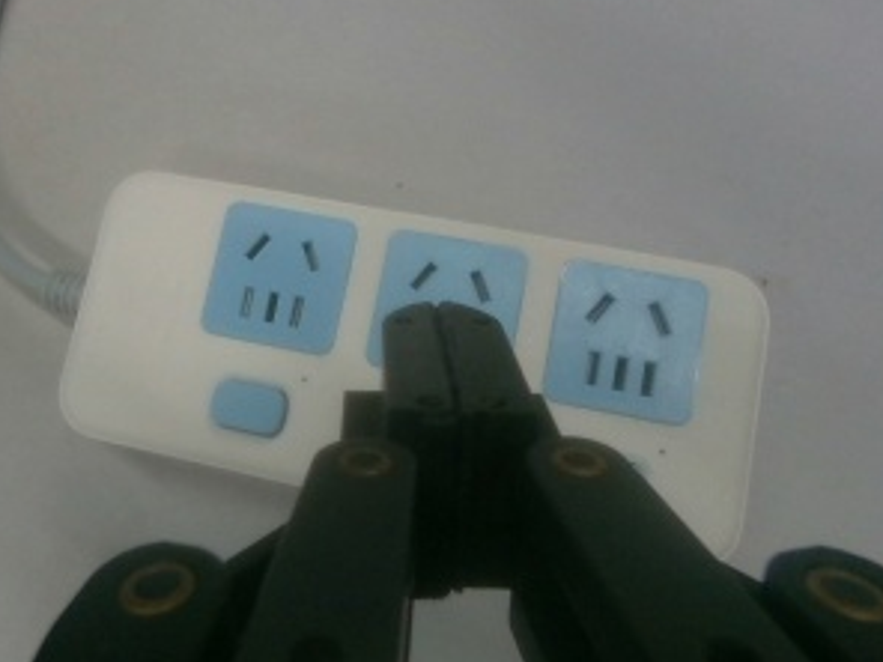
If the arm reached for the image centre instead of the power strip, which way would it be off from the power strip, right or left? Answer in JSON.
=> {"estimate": "right"}
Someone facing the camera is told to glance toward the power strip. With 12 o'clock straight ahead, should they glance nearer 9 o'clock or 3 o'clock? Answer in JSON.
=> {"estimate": "3 o'clock"}
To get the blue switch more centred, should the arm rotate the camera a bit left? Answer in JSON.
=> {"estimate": "yes"}
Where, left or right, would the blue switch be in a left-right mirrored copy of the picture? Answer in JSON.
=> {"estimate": "right"}
